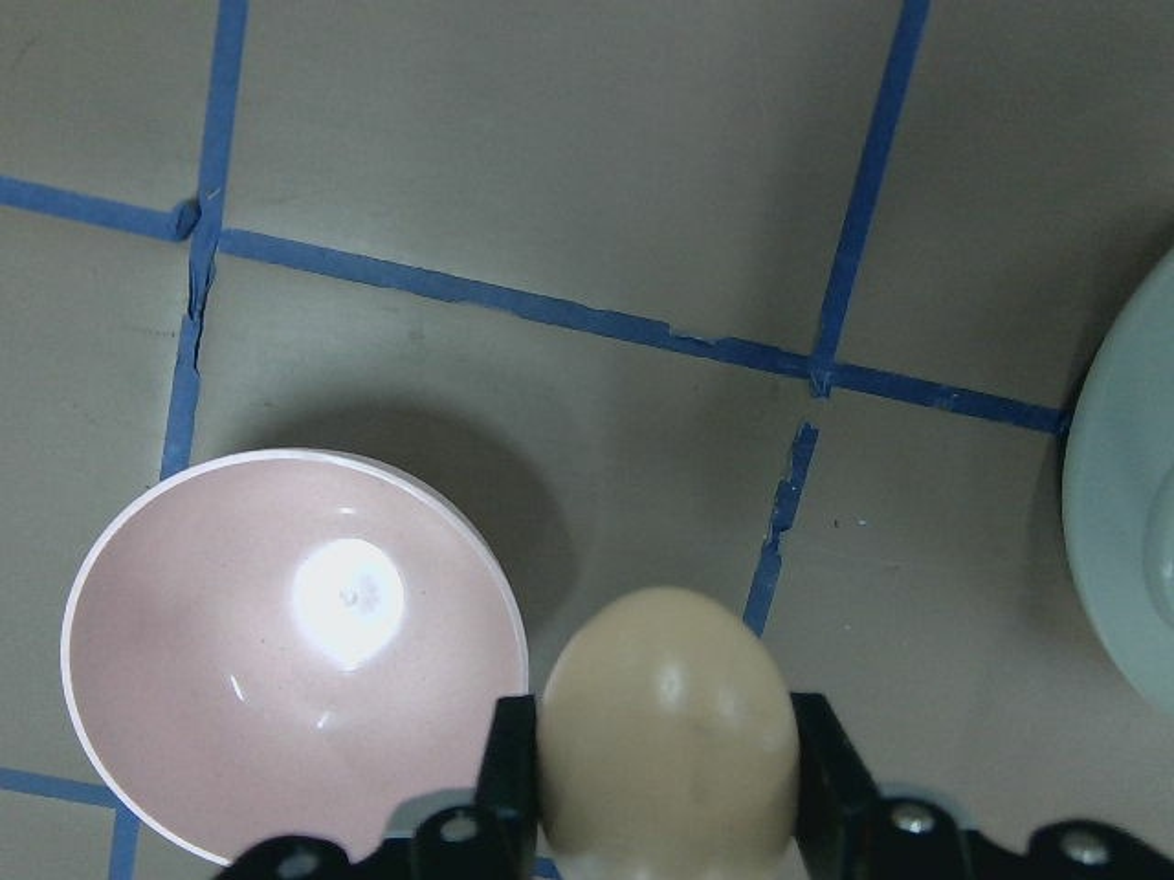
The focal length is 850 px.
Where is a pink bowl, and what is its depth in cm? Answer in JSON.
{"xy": [296, 640], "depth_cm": 33.9}
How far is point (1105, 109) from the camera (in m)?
0.320
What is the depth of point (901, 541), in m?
0.351
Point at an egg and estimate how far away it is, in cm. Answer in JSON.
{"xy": [666, 719], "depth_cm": 13.0}
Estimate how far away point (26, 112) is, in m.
0.302
